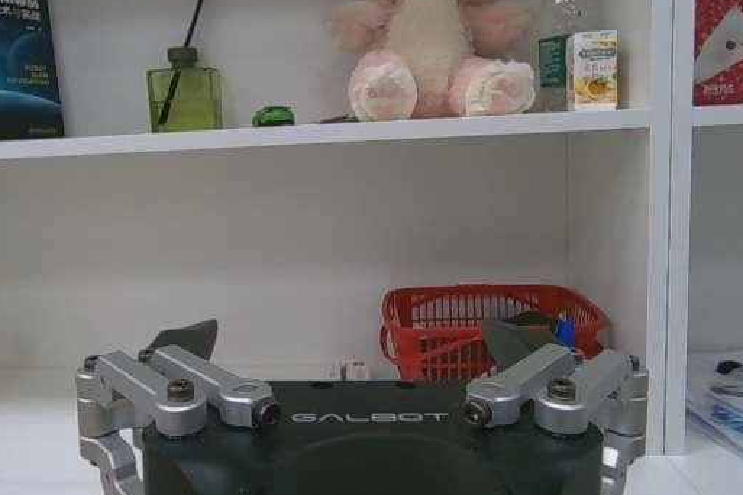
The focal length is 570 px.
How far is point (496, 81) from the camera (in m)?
0.578
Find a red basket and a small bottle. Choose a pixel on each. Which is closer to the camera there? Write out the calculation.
Red basket: at (451, 352), depth ≈ 63.9 cm
Small bottle: at (183, 90), depth ≈ 77.5 cm
Comparison: 63.9 < 77.5
Answer: red basket
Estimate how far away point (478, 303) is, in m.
0.799
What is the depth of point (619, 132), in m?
0.604
